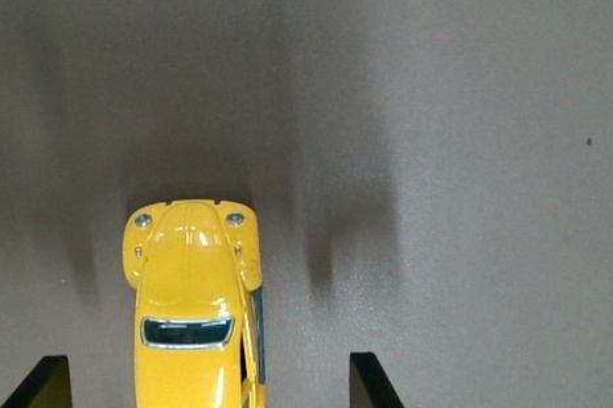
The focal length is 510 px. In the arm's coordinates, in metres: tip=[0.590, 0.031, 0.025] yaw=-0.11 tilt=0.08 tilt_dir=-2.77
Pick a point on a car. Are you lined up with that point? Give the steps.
Car: pixel (197, 340)
Where the gripper would land: (211, 363)
Error right in the image ≈ -0.002 m
Error up in the image ≈ 0.013 m
Image right, in the arm's axes = (cos(yaw), sin(yaw)) = (cos(-0.11), sin(-0.11)) = (0.994, -0.110)
Image up, in the arm's axes = (-sin(yaw), cos(yaw)) = (0.110, 0.994)
Move = error right × image right + error up × image up = -0.002 × (0.994, -0.110) + 0.013 × (0.110, 0.994) = (-0.001, 0.013) m
New position = tip + move = (0.590, 0.031) + (-0.001, 0.013) = (0.589, 0.044) m
Distance to move = √((-0.001)² + 0.013²) = 0.013 m
Lined up (within 0.02 m)? 0.013 < 0.02, so yes
